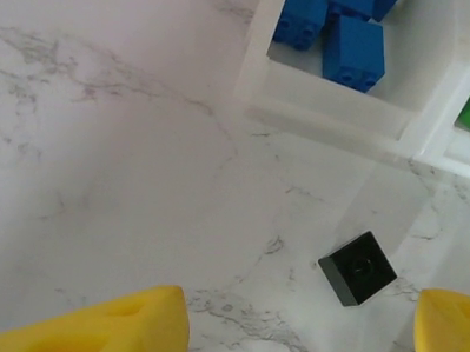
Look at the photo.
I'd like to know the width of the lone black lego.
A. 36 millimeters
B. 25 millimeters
A.
